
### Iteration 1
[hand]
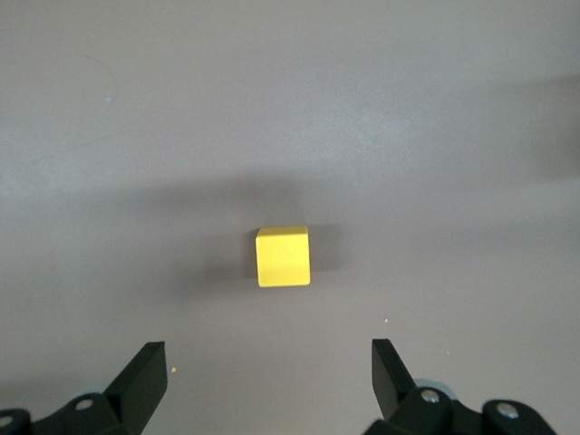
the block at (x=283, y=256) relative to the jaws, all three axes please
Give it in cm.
0.4 cm right / 0.6 cm up / 16.7 cm forward

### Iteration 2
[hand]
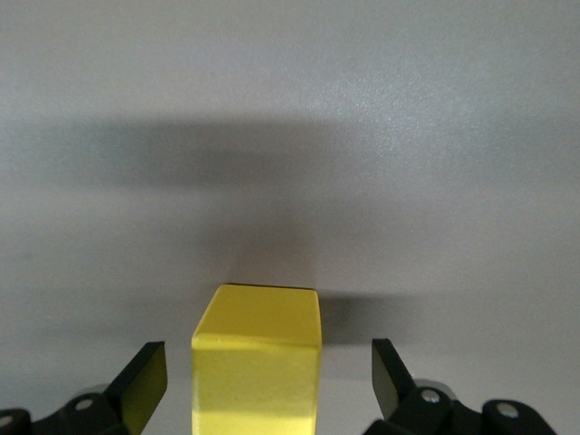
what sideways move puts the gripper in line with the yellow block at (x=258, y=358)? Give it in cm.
0.2 cm left
